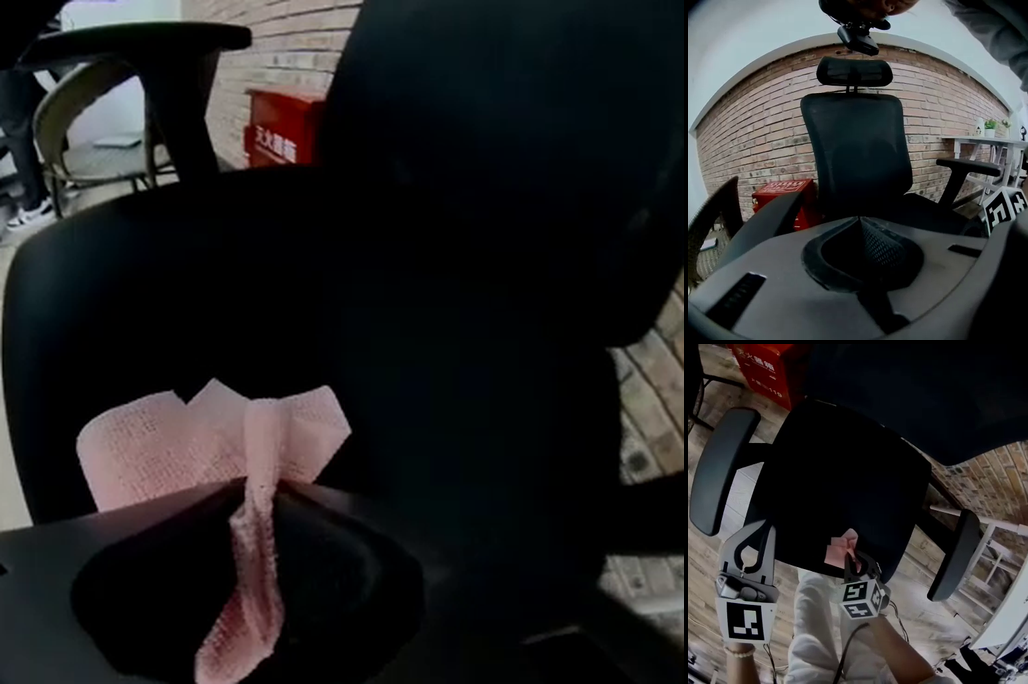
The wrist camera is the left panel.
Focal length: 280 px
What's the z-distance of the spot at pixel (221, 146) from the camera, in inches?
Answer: 51.2 in
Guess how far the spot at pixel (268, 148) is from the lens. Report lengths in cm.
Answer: 58.4 cm
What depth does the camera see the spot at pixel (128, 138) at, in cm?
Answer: 56.3 cm
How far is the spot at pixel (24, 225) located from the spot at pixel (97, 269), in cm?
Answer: 150.6 cm
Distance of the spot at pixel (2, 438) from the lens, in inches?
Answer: 12.3 in
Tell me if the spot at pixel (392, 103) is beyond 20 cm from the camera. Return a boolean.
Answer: true
